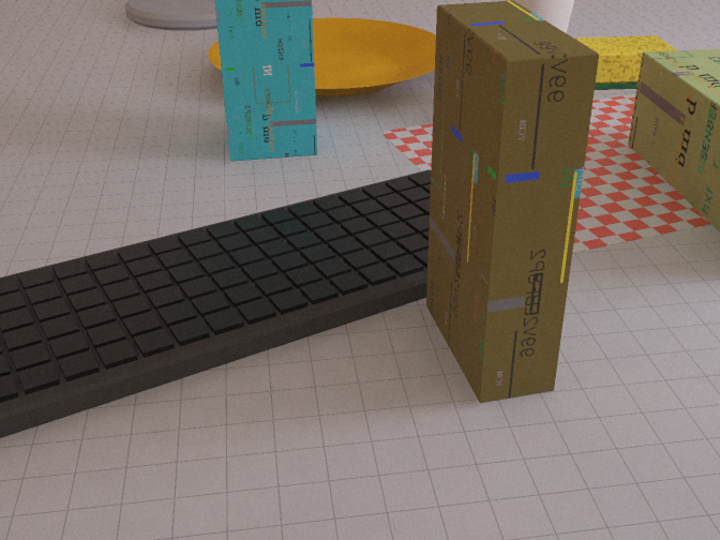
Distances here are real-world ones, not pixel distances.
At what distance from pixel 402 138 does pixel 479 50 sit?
1.165 ft

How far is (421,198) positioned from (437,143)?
147mm

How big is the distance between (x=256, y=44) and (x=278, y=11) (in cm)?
2.9

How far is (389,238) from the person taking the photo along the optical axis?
538 mm

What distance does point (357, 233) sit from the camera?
21.28 inches

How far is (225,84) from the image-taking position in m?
0.646

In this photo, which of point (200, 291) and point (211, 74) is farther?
point (211, 74)

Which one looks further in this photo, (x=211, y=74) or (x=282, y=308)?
(x=211, y=74)

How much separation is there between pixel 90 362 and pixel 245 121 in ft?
0.951

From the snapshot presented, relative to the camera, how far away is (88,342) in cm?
44.5

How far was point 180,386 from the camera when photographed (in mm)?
436

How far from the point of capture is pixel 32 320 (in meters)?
0.457

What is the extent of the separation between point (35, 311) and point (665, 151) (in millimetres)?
450

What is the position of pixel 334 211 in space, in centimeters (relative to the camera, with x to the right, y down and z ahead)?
(-1.6, -3.8, 56.4)

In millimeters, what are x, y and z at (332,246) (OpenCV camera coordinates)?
(-17, -14, 524)

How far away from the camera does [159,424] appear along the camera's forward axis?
1.347 feet

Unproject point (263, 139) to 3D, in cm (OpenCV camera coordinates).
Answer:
(-7.6, -10.2, 67.3)

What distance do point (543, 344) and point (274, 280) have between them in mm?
161

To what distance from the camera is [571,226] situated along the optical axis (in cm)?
38.0

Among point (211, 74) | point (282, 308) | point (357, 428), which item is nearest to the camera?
point (357, 428)

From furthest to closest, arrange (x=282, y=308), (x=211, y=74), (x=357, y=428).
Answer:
(x=211, y=74), (x=282, y=308), (x=357, y=428)

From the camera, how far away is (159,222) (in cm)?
59.0
